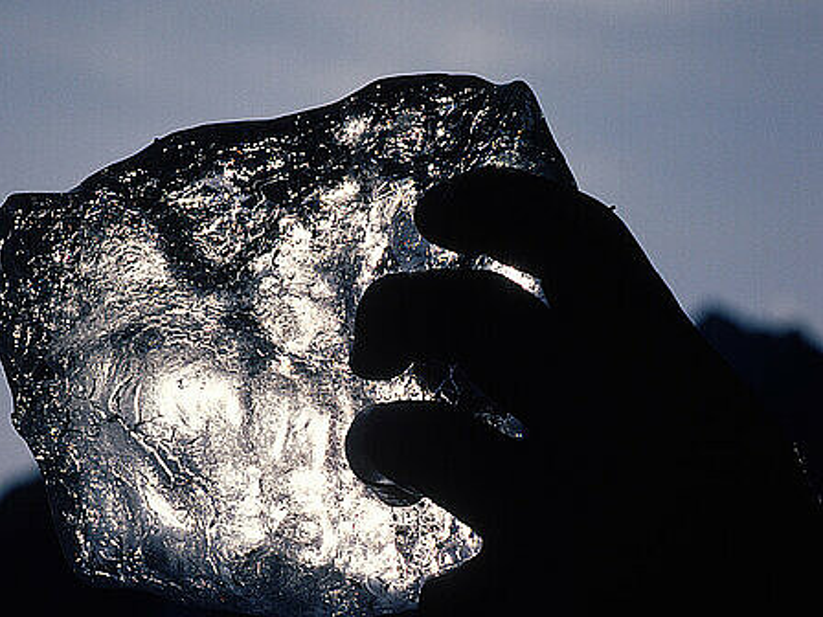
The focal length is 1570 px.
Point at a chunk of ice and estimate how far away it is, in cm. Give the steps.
Position in the image: (237, 346)
Endpoints: (127, 583), (381, 81)
Size in the image = √((381 - 127)² + (583 - 81)²) = 563 px
Real size ≈ 12.0 cm
Depth = focal length × real size / size in the image = 1570 × 12.0 / 563 = 33.5 cm
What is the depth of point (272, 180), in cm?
33.1
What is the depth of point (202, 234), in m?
0.336
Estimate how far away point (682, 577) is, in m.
0.216
